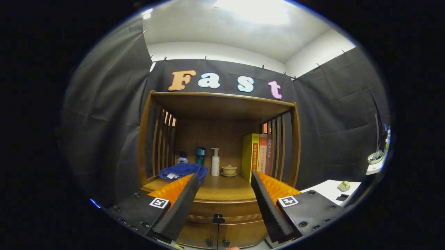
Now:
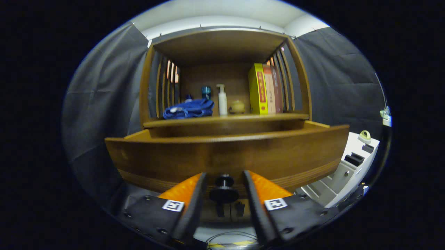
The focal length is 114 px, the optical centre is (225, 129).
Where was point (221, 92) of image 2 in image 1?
[215, 155]
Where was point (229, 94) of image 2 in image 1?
[223, 157]
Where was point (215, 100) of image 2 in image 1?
[208, 162]
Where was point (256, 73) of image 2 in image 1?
[252, 144]
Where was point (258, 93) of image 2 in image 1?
[251, 164]
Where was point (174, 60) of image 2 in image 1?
[172, 112]
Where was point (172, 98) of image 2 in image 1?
[167, 153]
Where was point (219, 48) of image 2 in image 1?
[220, 110]
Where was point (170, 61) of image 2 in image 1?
[168, 113]
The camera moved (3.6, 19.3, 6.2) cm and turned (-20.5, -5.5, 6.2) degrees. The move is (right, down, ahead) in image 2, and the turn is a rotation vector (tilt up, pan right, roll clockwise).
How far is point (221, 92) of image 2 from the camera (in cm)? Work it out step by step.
In image 1: (215, 155)
Lens distortion: too large to triangulate
Estimated depth ≈ 68.4 cm
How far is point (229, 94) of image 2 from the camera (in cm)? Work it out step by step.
In image 1: (223, 157)
Lens distortion: too large to triangulate
Estimated depth ≈ 73.7 cm
